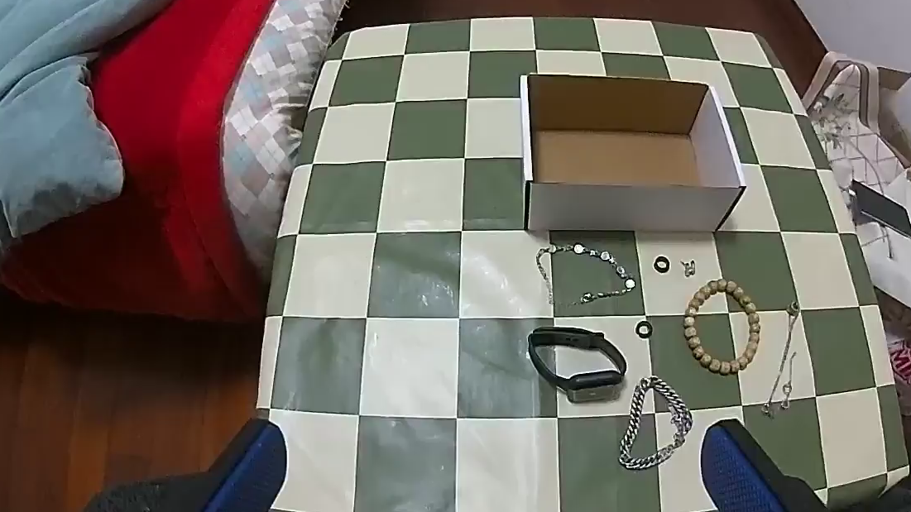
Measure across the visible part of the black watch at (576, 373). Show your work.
Real size: about 5.4 cm
Endpoints: (575, 401), (578, 328)
Size in the image = sqrt((578 - 575)^2 + (401 - 328)^2) = 73 px
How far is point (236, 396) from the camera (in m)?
0.80
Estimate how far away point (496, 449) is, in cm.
34.8
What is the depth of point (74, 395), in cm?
79.2
